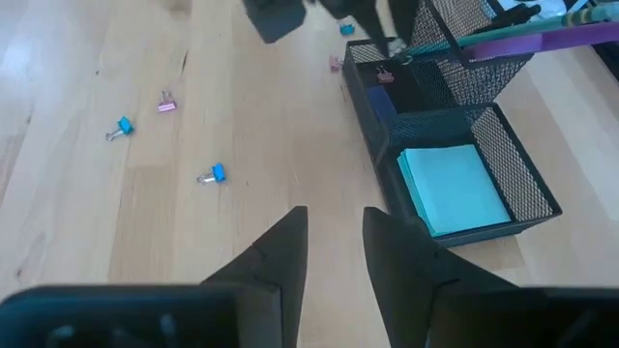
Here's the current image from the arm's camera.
[request] the camera and the organizer at pixel (455, 140) less than 0.2 meters apart? (Y/N)
[reply] N
[request] Is the point at (349, 68) nearer the camera than the point at (395, 134), or is it the reverse?
[reply] the point at (395, 134)
[request] For the point at (606, 121) and the point at (328, 178), whose distance to the camera is larger?
[reply] the point at (606, 121)
[request] The point at (223, 209): less than 0.2 meters from camera? (Y/N)
[reply] N
[request] Estimate the true distance between the point at (395, 134) and the organizer at pixel (455, 140).
[reply] 0.069 meters
[request] From the camera, how far is the point at (470, 124)?
[reply] 0.283 meters
[request] What's the range from the camera to the point at (602, 238)?
[reply] 0.262 meters
